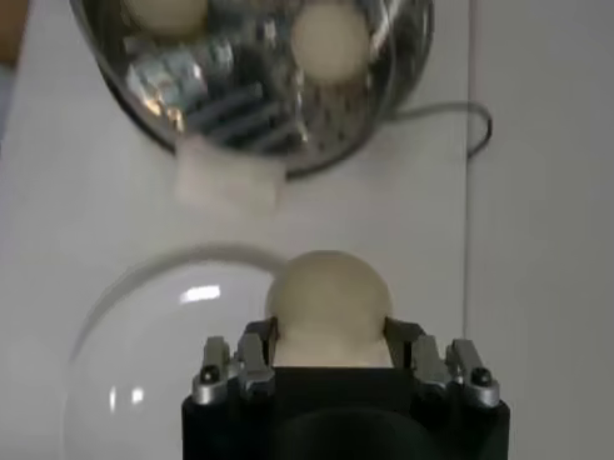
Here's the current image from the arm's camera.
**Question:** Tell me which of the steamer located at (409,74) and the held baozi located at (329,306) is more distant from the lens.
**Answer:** steamer

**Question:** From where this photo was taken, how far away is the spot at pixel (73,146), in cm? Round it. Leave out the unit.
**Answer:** 48

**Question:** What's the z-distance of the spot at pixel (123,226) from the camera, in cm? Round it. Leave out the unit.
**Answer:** 48

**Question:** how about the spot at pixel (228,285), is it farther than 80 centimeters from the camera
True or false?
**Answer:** False.

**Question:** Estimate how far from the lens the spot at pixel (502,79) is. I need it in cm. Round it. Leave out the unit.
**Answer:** 56

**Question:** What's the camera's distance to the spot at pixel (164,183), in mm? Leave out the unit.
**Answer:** 497

